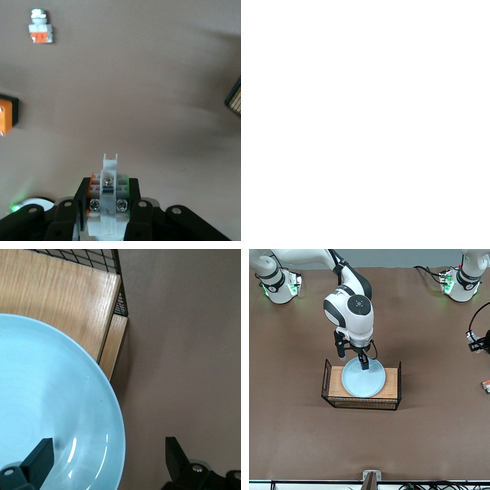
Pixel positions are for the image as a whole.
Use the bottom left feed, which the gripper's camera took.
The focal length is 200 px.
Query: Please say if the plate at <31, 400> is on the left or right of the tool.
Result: Hmm, left.
